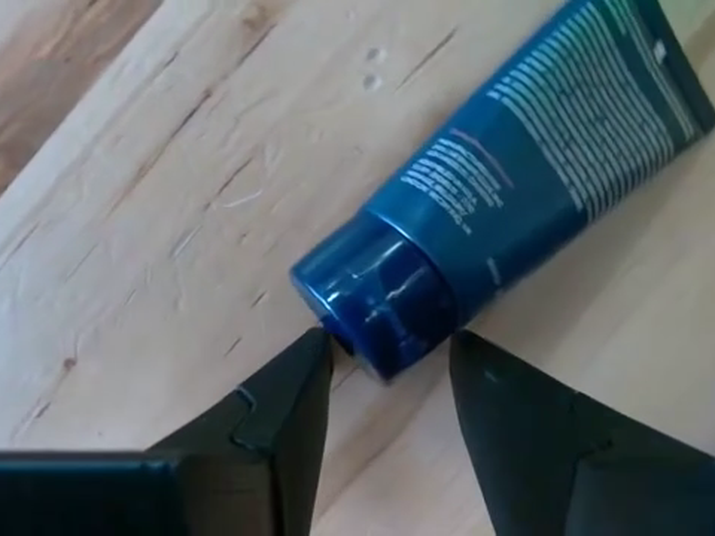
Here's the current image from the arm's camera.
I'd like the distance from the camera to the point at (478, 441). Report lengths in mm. 86 mm or so.
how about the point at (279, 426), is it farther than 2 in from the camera Yes
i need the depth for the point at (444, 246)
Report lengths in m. Its depth is about 0.089 m.
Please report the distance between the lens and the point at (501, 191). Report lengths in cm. Around 9.0 cm.
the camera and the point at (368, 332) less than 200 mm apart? Yes
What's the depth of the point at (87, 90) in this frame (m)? Roughly 0.088 m from the viewpoint.
